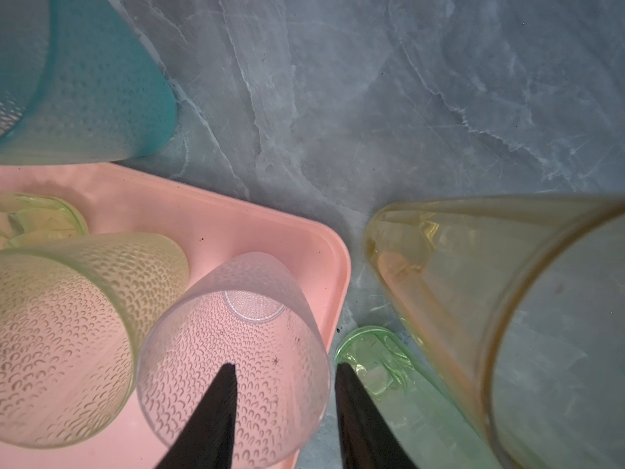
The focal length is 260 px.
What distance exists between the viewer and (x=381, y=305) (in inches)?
8.48

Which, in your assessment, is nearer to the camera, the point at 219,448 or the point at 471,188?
the point at 219,448

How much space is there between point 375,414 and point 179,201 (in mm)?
170

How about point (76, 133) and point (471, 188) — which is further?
point (471, 188)

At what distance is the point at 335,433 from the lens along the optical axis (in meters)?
0.231

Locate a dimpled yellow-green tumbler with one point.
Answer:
(33, 341)

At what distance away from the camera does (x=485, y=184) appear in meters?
0.209

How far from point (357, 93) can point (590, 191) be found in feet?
0.637

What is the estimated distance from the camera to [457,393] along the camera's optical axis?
8.2 centimetres

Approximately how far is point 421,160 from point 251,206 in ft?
0.421

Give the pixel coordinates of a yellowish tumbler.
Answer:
[533, 304]

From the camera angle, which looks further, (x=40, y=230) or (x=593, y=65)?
(x=593, y=65)

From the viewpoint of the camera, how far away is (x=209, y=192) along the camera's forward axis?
17.7 cm

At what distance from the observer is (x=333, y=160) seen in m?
0.192

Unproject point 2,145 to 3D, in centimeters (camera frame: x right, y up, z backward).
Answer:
(-9.0, 2.4, -6.8)

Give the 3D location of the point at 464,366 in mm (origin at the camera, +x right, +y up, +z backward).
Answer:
(40, -33, -75)

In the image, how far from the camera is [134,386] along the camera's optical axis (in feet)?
0.325

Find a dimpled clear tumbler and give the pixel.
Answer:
[260, 324]

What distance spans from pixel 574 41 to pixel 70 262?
1.057ft

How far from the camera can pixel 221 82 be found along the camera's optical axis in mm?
174
